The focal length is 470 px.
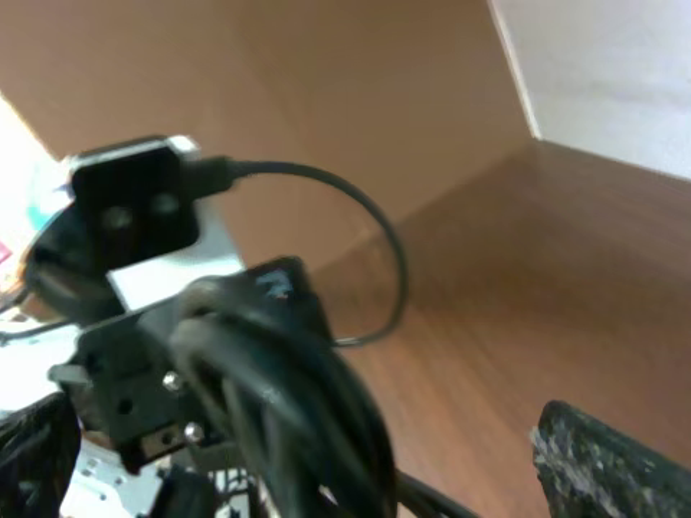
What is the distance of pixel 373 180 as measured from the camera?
97.6 cm

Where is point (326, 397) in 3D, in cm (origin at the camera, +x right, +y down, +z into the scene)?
(-0.4, 3.0, 10.0)

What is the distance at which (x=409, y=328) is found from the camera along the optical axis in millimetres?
730

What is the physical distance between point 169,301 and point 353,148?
801mm

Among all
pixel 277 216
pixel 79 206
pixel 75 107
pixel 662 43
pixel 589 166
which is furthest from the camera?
pixel 277 216

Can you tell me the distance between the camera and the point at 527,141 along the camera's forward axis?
40.53 inches

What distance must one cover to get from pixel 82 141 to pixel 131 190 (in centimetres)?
75.1

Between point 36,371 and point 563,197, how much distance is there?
792 millimetres

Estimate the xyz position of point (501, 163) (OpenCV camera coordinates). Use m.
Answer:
(0.327, -0.202, 1.009)

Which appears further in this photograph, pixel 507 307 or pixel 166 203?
pixel 507 307

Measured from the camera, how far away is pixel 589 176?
827 millimetres

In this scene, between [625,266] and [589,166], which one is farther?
[589,166]

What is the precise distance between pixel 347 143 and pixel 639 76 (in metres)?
0.480

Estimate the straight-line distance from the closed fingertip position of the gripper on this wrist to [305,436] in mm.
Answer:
3

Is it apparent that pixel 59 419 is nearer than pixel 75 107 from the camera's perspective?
Yes

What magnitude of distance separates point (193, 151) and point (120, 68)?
0.723 metres

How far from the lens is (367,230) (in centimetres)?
102.2

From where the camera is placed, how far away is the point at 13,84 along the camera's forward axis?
73.2 cm

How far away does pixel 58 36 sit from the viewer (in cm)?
72.5

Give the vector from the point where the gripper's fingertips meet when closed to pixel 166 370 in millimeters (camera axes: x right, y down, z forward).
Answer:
(-64, 9, 85)

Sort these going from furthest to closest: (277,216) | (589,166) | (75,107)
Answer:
(277,216) → (589,166) → (75,107)

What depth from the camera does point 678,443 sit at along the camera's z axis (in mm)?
440

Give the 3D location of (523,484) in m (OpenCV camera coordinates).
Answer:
(0.174, 0.222, 0.471)

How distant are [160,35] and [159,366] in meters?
0.761

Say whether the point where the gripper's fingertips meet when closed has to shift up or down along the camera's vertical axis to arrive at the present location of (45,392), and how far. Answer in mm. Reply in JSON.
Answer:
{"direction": "down", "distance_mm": 55}

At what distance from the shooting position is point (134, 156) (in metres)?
0.172

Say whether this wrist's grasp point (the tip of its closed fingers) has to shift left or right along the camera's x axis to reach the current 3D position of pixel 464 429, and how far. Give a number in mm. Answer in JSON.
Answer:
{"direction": "right", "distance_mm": 143}
